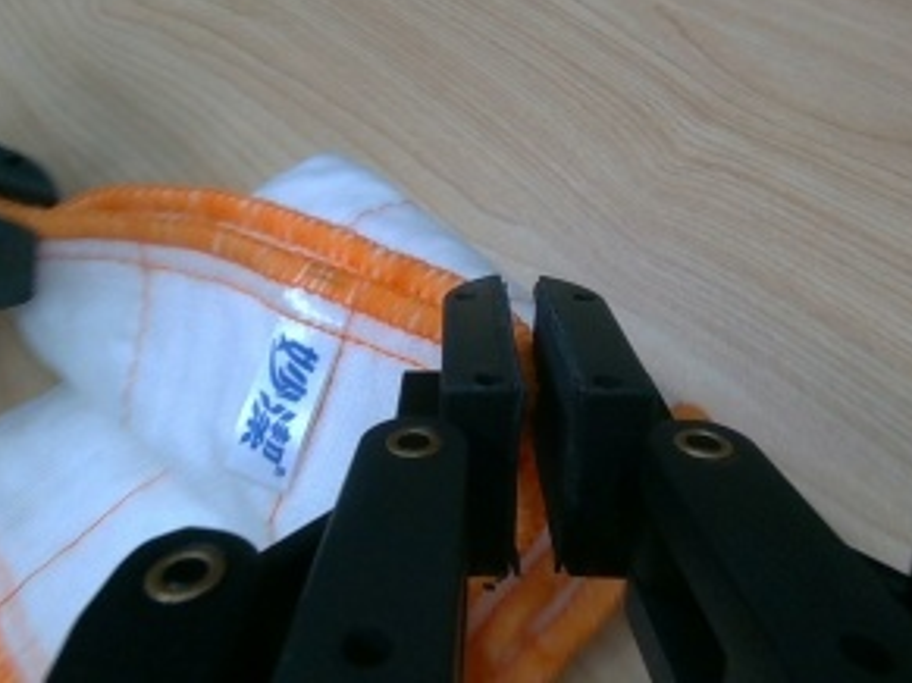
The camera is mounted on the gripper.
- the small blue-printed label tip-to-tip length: 3 centimetres.
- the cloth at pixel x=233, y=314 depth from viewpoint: 14 centimetres.
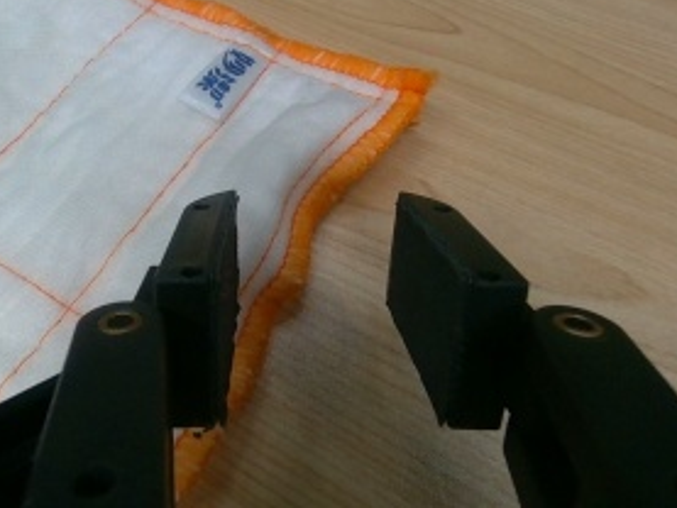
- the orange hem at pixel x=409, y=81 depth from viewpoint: 15 centimetres.
